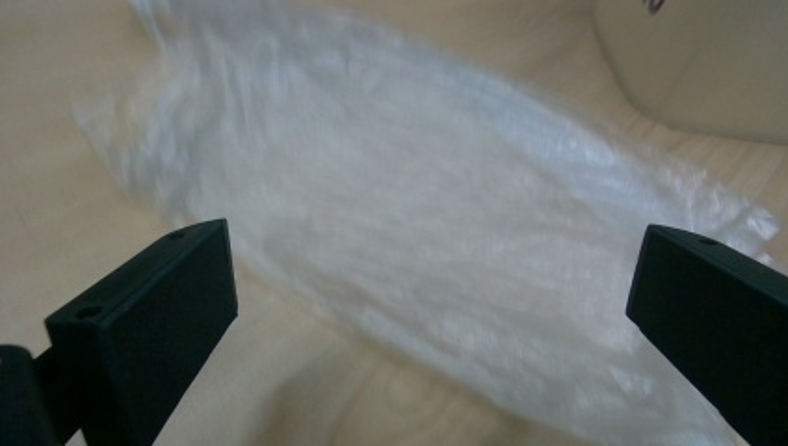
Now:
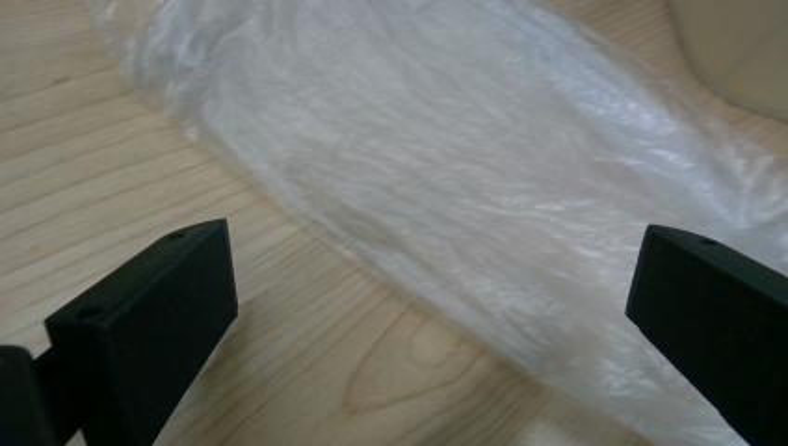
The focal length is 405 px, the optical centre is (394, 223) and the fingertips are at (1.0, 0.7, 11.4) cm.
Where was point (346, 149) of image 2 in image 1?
[316, 223]
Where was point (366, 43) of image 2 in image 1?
[328, 128]
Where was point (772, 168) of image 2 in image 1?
[708, 182]
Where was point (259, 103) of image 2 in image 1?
[237, 193]
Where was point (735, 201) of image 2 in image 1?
[681, 217]
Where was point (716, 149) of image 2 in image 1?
[655, 172]
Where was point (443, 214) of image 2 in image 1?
[407, 268]
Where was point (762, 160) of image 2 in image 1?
[697, 177]
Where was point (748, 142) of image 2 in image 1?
[681, 162]
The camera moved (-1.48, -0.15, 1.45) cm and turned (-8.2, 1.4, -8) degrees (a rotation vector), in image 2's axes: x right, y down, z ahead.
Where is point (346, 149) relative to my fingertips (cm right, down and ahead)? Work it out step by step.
In image 1: (316, 223)
Lens distortion: small
Corrected for the turn = (316, 223) rotated by (8.2, -1.4, 8) degrees = (310, 153)
Disparity in x = 310 - 346 = -36 px
Pixels from centre = 310 - 394 = -84 px
Depth = (focal length · move right - pixels from centre · move ahead) / disparity = (405 · (-1.48) - (-84) · 1.45) / (-36) = (-599.4 - (-121.8)) / (-36) = -477.6 / (-36) = 13.3 cm
Right of the camera = (x - centre x) · depth / focal length = (346 - 394) · 13.3 / 405 = -1.6 cm
Down from the camera = (y - centre y) · depth / focal length = (149 - 223) · 13.3 / 405 = -2.4 cm
From the fingertips = (right, down, depth) - fingertips = (-1.6, -2.4, 13.3) - (1.0, 0.7, 11.4) = (-2.6, -3.1, 1.9) cm
Would the fingertips close on that exact spot? no
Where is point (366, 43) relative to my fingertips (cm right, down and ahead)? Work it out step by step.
In image 1: (328, 128)
Lens distortion: small
Corrected for the turn = (328, 128) rotated by (8.2, -1.4, 8) degrees = (333, 54)
Disparity in x = 333 - 366 = -33 px
Pixels from centre = 333 - 394 = -61 px
Depth = (focal length · move right - pixels from centre · move ahead) / disparity = (405 · (-1.48) - (-61) · 1.45) / (-33) = (-599.4 - (-88.45)) / (-33) = -510.95 / (-33) = 15.5 cm
Right of the camera = (x - centre x) · depth / focal length = (366 - 394) · 15.5 / 405 = -1.1 cm
Down from the camera = (y - centre y) · depth / focal length = (43 - 223) · 15.5 / 405 = -6.9 cm
From the fingertips = (right, down, depth) - fingertips = (-1.1, -6.9, 15.5) - (1.0, 0.7, 11.4) = (-2.1, -7.6, 4.1) cm
Would the fingertips close on that exact spot? no
